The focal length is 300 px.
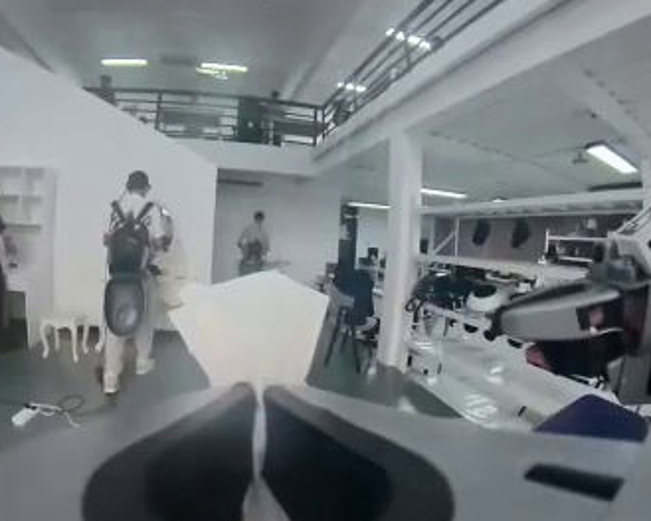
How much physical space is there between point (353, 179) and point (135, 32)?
5843 millimetres

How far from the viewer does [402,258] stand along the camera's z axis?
309.2 centimetres

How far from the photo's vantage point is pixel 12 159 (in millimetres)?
2077

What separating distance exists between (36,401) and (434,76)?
4.210 meters

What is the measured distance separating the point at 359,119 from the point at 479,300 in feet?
8.624

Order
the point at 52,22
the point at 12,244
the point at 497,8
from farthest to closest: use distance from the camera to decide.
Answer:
the point at 52,22
the point at 12,244
the point at 497,8

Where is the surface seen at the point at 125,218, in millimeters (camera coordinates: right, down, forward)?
(-1525, -316, 1951)

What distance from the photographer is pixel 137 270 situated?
6.447 feet

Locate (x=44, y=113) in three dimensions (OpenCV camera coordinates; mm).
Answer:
(-3086, -1674, 2198)

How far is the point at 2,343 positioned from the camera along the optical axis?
75.02 inches

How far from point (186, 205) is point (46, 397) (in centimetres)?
245.5

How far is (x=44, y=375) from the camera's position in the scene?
5.823 ft

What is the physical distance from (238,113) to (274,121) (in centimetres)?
66.6

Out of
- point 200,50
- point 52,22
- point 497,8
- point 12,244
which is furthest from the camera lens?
point 200,50

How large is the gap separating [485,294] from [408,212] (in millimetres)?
1141

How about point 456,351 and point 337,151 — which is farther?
point 337,151

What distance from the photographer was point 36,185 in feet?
7.232

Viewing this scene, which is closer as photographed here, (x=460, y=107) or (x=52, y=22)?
(x=460, y=107)

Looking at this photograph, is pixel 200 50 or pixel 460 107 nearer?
pixel 460 107

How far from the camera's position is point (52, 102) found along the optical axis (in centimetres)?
222.2

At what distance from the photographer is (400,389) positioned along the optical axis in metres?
2.808

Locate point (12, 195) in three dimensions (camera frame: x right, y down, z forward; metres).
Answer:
(-3.269, -0.677, 2.051)

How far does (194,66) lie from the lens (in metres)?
6.381
